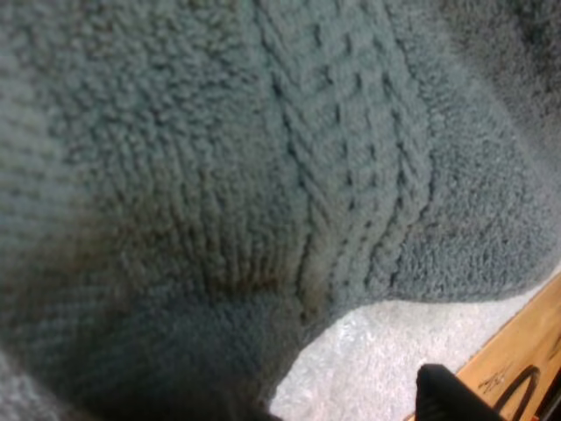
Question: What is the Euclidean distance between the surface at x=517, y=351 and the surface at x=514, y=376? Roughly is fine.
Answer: 2 inches

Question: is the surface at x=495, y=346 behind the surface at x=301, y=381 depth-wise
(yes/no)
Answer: yes

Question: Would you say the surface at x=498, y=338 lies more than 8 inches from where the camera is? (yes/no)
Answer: yes

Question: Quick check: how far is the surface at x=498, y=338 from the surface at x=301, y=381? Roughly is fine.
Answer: 8 inches

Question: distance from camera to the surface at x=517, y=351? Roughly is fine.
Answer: 15 inches

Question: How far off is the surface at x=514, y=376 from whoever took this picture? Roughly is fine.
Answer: 16 inches

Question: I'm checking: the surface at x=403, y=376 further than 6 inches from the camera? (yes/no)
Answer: yes

